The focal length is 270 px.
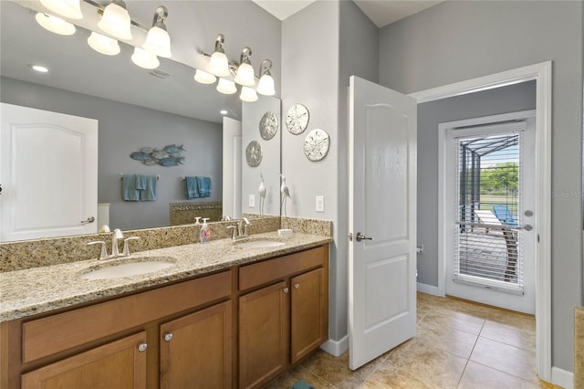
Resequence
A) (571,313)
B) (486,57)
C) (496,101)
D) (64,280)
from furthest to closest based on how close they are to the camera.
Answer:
1. (496,101)
2. (486,57)
3. (571,313)
4. (64,280)

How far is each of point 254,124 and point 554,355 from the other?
2785mm

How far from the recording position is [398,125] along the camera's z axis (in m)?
2.25

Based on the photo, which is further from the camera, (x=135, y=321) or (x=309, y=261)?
(x=309, y=261)

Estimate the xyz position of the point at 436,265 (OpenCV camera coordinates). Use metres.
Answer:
(1.79, 0.87, 3.35)

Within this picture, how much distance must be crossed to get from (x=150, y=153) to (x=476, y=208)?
11.3 ft

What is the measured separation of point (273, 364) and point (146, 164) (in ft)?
4.90

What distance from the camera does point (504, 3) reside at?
2.02m

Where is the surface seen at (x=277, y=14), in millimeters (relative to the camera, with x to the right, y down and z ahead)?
(-129, -1640, 2469)

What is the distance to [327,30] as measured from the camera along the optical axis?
2221 mm

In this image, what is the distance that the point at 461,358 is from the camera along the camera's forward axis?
2.12 metres

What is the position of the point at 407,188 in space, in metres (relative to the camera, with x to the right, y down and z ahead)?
(0.99, -0.05, 2.34)

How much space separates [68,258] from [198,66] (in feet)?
4.77

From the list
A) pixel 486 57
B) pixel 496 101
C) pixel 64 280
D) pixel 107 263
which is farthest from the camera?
pixel 496 101

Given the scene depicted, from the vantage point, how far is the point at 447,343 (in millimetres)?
2312

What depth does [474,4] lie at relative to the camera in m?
2.15

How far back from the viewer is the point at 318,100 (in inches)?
89.7

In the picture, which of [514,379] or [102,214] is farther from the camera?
[514,379]

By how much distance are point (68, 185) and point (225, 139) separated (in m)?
1.07

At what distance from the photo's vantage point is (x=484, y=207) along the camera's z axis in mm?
3135

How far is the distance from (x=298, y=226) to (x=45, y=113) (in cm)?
179

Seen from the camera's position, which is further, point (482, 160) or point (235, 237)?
point (482, 160)

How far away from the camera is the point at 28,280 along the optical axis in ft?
3.64
